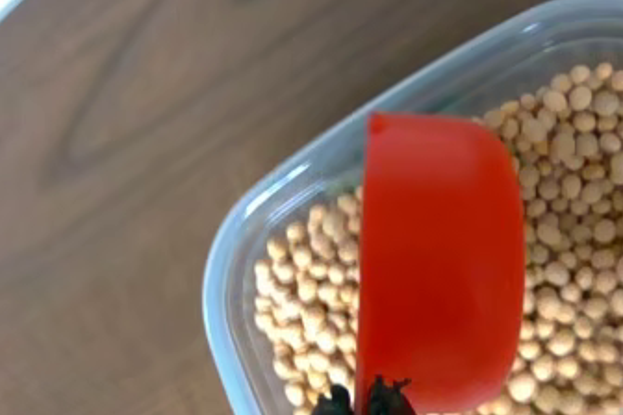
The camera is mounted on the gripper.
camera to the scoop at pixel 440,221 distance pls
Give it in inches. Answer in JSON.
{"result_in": 4.0}

